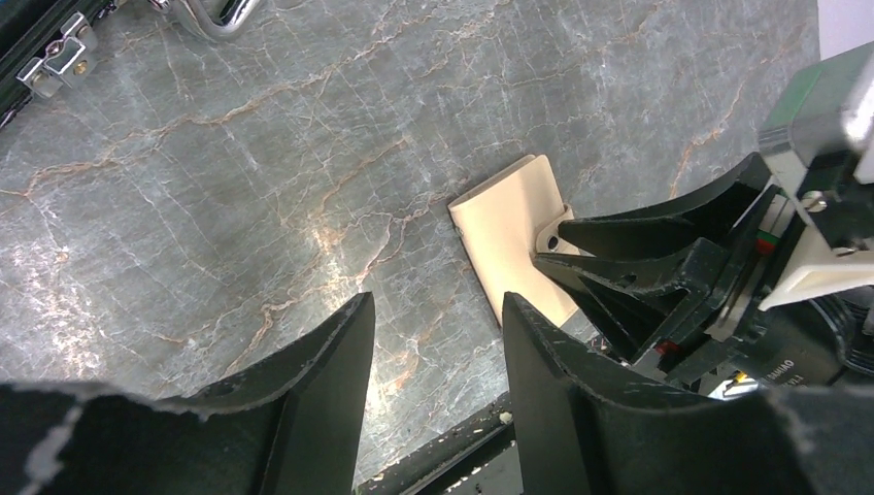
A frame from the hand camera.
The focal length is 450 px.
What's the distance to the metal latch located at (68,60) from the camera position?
Approx. 5.6 in
